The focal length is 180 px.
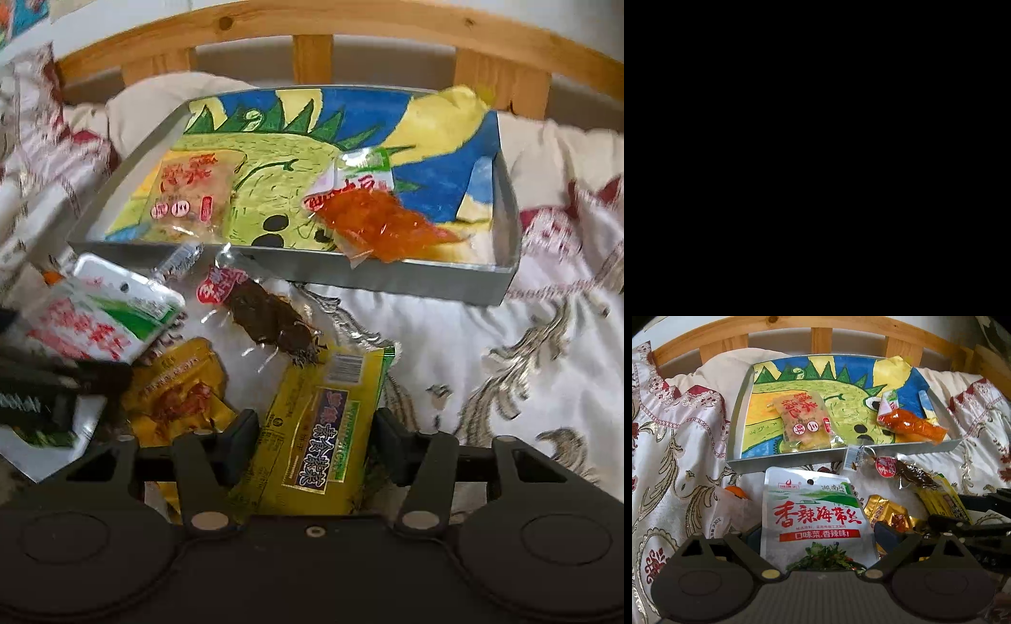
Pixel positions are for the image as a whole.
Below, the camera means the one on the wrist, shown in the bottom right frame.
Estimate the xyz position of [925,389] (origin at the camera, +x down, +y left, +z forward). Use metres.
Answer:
(-0.184, -0.206, 0.276)

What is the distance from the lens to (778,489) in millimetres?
163

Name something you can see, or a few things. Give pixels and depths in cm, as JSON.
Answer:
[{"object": "wooden bed rail", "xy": [821, 330], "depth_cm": 27.8}, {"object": "pale yellow packet", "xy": [804, 422], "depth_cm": 21.9}, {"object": "orange packet", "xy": [909, 422], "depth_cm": 22.7}, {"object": "metal tray", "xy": [797, 460], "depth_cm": 20.7}, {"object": "white pillow", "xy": [722, 367], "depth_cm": 25.2}, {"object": "silver seaweed snack packet", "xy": [814, 517], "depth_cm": 14.7}]

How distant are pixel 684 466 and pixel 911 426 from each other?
302mm

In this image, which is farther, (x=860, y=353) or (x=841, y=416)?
(x=860, y=353)

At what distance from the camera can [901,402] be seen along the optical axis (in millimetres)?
285

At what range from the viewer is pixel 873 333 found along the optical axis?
0.297 m

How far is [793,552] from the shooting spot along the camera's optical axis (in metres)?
0.121

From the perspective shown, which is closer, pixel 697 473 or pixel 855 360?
pixel 697 473

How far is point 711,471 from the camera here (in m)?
0.206

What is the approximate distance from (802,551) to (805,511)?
1.45 inches

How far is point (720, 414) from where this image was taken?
0.746ft

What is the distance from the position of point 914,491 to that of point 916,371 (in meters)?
0.283

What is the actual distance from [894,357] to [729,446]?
385 millimetres

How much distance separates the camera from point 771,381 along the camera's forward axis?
0.300 m

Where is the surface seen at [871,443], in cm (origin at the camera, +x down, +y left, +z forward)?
(-5.3, -6.8, 23.9)

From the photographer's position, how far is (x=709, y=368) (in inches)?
9.47

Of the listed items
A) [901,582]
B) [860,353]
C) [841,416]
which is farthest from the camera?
[860,353]
